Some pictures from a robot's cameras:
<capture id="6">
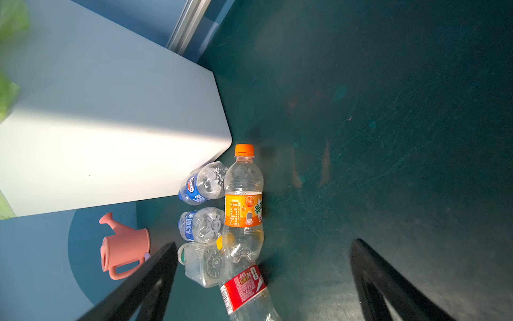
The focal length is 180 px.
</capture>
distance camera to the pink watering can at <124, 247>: 580mm
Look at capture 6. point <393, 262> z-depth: 176mm
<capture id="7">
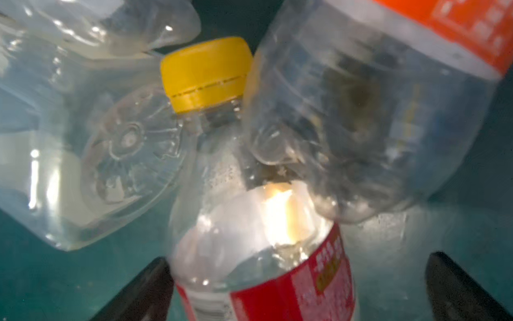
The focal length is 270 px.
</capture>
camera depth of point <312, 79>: 58mm
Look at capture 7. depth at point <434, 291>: 88mm
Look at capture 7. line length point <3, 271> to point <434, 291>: 276mm
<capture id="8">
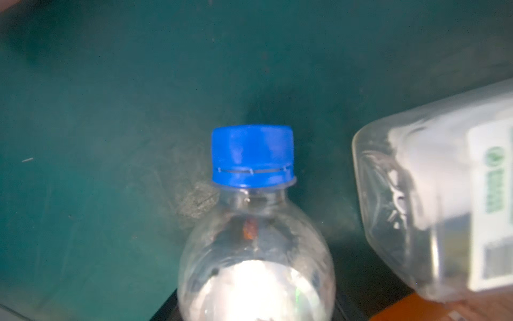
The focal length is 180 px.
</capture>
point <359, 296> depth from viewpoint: 110mm
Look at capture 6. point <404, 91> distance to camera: 182mm
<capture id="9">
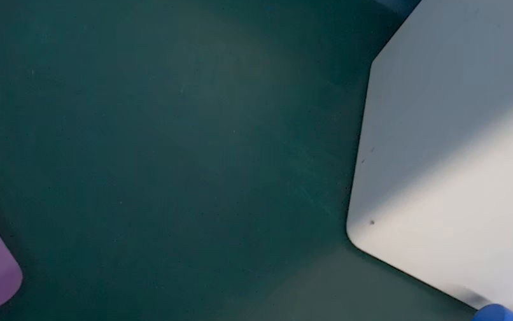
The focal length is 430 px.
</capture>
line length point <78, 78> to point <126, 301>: 144mm
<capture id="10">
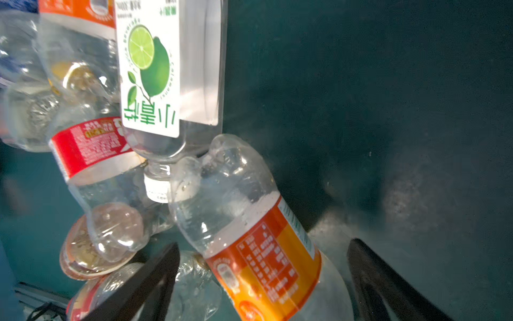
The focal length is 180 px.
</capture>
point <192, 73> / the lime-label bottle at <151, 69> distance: 26mm
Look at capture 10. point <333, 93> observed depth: 106mm
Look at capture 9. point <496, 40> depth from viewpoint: 265mm
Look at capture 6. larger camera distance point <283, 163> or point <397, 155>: Point <283, 163>
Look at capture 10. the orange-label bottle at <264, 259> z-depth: 88mm
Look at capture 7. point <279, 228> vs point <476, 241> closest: Point <279, 228>
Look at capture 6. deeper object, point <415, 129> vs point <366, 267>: Point <415, 129>
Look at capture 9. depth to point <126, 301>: 223mm
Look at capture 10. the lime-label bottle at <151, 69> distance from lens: 104mm
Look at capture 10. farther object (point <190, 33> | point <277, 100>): Point <277, 100>
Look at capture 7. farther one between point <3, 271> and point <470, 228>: Point <3, 271>
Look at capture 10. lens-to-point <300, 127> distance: 118mm
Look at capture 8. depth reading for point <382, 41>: 82mm
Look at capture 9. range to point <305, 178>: 328mm
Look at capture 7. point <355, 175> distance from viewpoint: 65mm
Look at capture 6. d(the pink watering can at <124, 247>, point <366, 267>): 734mm
